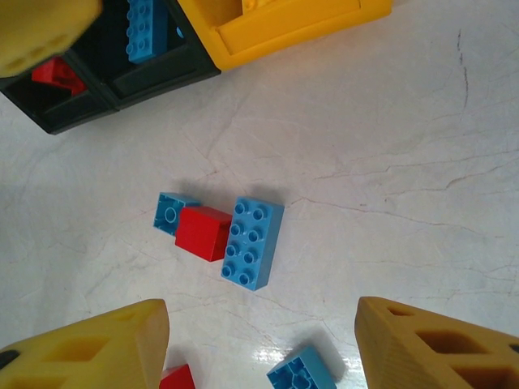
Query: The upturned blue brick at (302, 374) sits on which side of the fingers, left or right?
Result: right
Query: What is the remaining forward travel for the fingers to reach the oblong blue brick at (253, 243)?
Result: Around 123 millimeters forward.
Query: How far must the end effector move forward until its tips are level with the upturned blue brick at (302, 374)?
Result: About 70 millimeters along the axis.
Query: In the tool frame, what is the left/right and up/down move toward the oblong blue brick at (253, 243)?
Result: It's 4 millimeters to the left and 60 millimeters down.
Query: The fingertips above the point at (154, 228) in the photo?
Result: No.
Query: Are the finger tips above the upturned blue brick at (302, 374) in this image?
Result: Yes.
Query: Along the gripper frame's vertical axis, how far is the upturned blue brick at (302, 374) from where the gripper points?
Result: Move 130 millimeters down.
